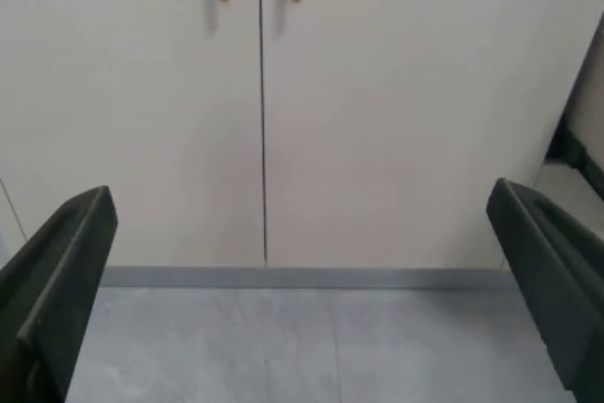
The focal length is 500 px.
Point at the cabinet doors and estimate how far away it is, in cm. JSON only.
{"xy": [269, 93], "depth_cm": 65.8}
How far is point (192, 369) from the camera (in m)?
0.865
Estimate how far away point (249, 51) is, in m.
0.618
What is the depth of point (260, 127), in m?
0.693
